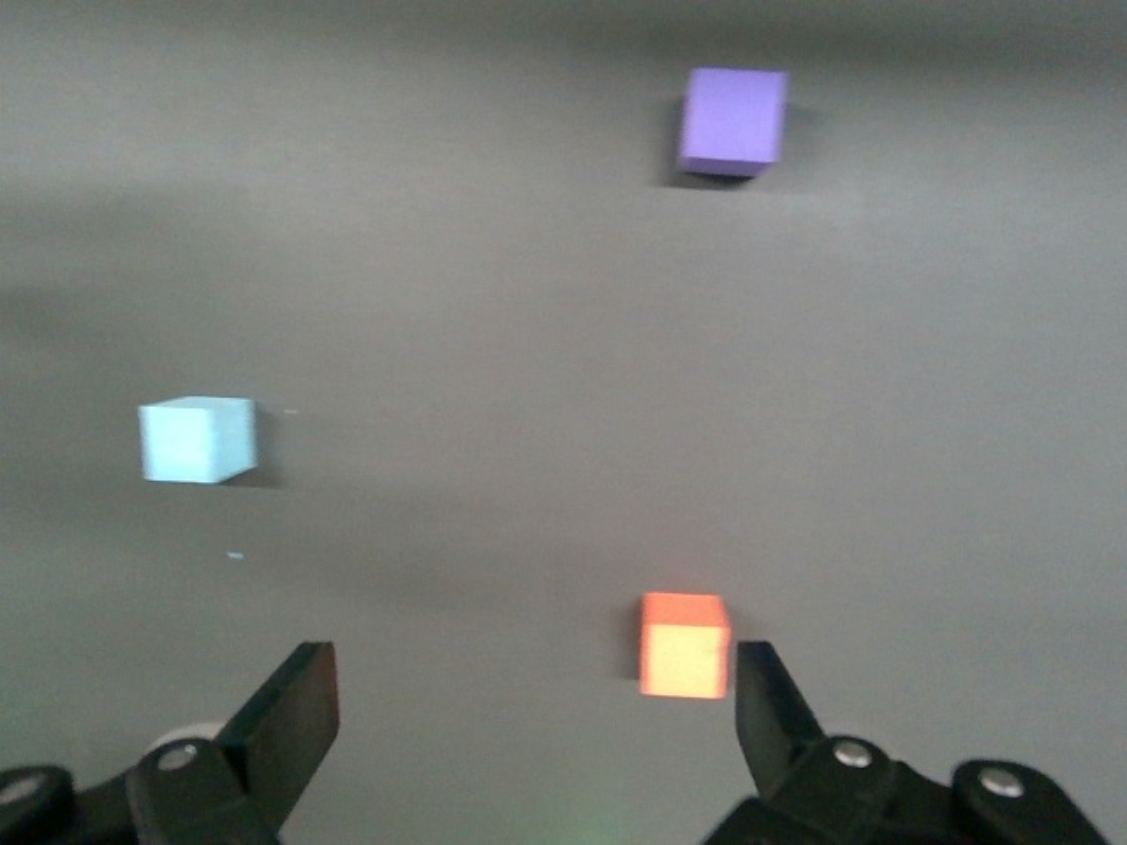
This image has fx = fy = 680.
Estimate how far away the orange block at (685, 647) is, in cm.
54.9
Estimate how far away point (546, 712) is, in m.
0.625
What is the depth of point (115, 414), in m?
0.613
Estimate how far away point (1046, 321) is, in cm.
53.3
